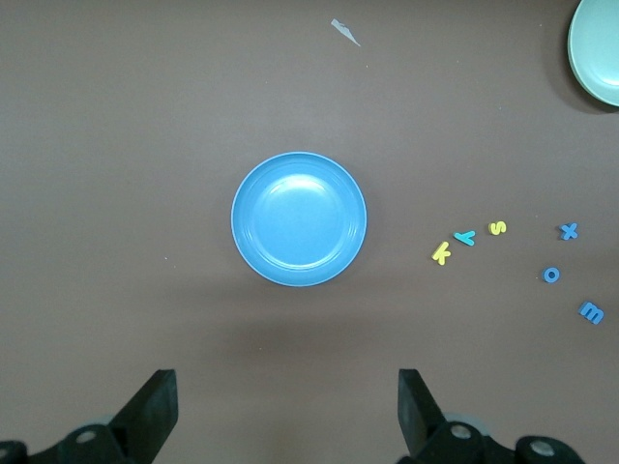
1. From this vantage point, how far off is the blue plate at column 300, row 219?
The distance between the lens and the blue plate at column 300, row 219 is 567 mm.
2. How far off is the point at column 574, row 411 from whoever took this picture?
From the lens, the point at column 574, row 411 is about 628 mm away.
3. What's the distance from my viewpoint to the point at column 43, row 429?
The camera sees the point at column 43, row 429 at a depth of 589 mm.
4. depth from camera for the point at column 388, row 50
The point at column 388, row 50 appears at a camera distance of 553 mm.
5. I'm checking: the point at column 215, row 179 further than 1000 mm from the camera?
No
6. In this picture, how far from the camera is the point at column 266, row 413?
The distance from the camera to the point at column 266, row 413 is 603 mm.
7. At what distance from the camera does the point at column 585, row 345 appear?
Along the camera's viewing axis, the point at column 585, row 345 is 616 mm out.
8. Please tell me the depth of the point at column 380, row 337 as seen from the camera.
The distance from the camera to the point at column 380, row 337 is 598 mm.
